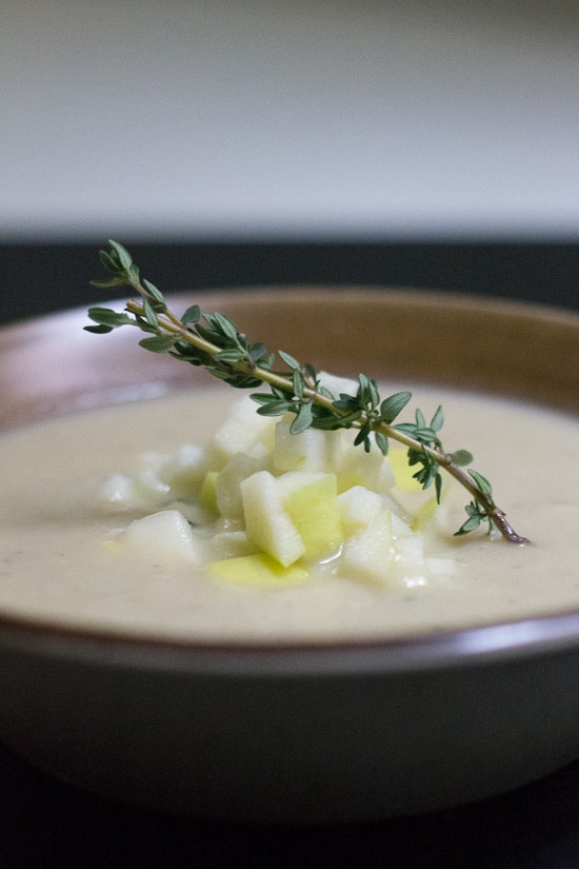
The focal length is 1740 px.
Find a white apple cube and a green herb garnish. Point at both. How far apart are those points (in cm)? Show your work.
White apple cube: pixel (270, 519), depth ~ 21.2 cm
Green herb garnish: pixel (294, 387), depth ~ 21.2 cm
Offset across the image ~ 1.6 cm
Depth offset = 21.2 - 21.2 = 0.0 cm
Distance = sqrt(offset across the image**2 + depth offset**2) = sqrt(1.6**2 + 0.0**2) = 1.6 cm
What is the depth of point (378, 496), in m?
0.219
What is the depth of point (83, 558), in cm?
22.4
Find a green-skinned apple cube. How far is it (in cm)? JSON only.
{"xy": [258, 571], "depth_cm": 21.3}
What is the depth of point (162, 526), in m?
0.224
